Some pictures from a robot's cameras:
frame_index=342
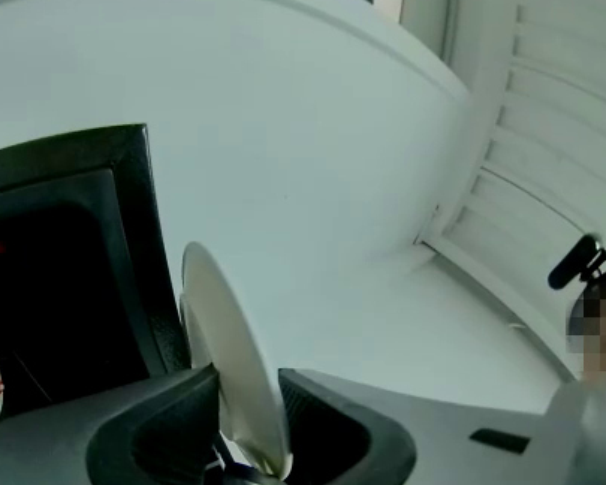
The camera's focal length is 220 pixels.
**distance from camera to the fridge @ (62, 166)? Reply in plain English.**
Seen from the camera, the fridge @ (62, 166) lies at a depth of 0.065 meters.

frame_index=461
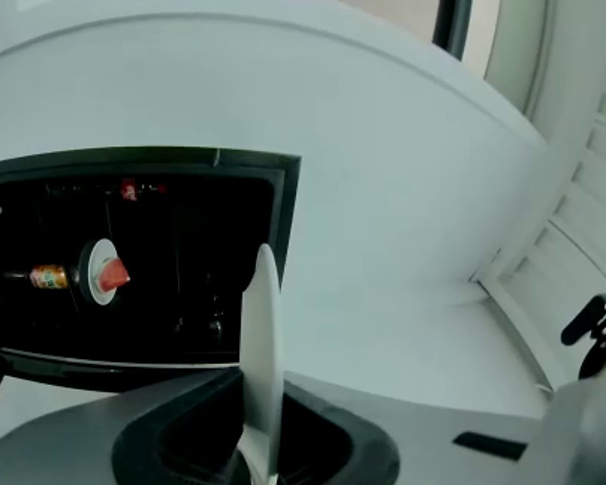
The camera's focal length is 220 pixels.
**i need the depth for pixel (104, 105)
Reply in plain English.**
The distance from the camera to pixel (104, 105) is 0.375 meters.

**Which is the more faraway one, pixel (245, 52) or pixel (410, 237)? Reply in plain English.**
Seen from the camera, of pixel (245, 52) and pixel (410, 237) the further one is pixel (410, 237).

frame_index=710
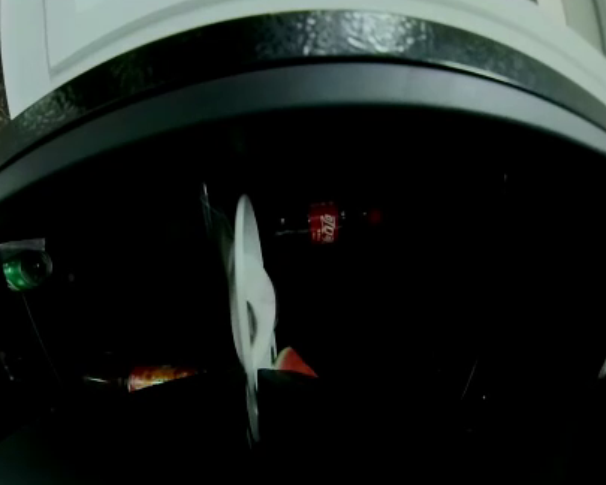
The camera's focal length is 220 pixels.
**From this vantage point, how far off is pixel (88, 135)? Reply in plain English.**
The range from the camera to pixel (88, 135) is 0.048 meters.

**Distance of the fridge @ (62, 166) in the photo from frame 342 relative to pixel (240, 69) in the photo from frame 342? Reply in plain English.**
The distance separating pixel (240, 69) in the photo from frame 342 and the fridge @ (62, 166) in the photo from frame 342 is roughly 0.456 meters.

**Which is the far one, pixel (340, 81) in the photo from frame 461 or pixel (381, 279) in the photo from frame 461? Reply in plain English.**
Depth comparison of pixel (340, 81) in the photo from frame 461 and pixel (381, 279) in the photo from frame 461: the farther is pixel (381, 279) in the photo from frame 461.

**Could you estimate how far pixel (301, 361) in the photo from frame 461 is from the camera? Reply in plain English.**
From where the picture was taken, pixel (301, 361) in the photo from frame 461 is about 0.803 meters away.

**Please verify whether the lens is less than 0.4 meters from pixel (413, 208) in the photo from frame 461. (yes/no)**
No.

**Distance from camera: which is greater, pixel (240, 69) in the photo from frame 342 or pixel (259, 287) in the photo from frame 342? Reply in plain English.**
Seen from the camera, of pixel (240, 69) in the photo from frame 342 and pixel (259, 287) in the photo from frame 342 the further one is pixel (259, 287) in the photo from frame 342.

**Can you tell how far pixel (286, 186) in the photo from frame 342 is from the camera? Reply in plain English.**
From where the picture was taken, pixel (286, 186) in the photo from frame 342 is about 0.619 meters away.

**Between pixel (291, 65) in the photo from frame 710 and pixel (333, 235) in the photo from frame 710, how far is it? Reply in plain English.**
The estimated distance from pixel (291, 65) in the photo from frame 710 to pixel (333, 235) in the photo from frame 710 is 0.222 meters.

